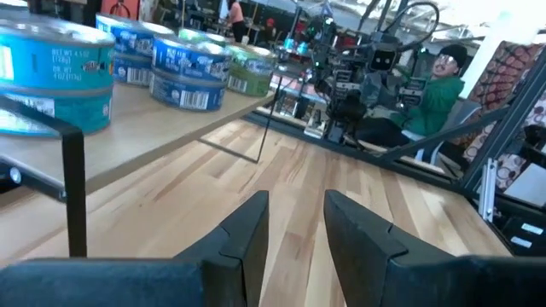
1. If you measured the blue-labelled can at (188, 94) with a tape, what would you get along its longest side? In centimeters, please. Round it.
8 cm
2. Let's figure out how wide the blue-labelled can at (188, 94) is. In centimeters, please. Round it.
3 cm
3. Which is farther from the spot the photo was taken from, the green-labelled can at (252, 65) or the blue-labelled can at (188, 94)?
The green-labelled can
